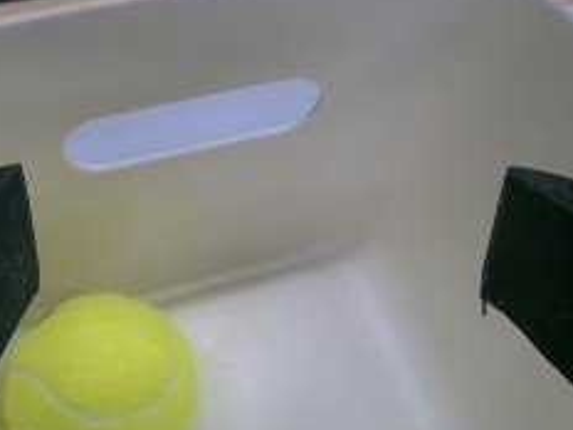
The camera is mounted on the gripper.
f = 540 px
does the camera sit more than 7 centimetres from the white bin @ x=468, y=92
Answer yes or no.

yes

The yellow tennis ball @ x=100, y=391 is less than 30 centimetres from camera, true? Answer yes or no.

yes

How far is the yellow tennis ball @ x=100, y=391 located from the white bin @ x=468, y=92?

15.2 centimetres

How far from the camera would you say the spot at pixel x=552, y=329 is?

8.9 centimetres

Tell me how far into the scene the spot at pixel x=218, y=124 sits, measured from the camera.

28.6 centimetres

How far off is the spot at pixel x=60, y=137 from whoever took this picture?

15.2 centimetres

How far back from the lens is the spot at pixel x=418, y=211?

22.3 centimetres

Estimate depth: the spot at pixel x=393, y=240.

24.5 centimetres

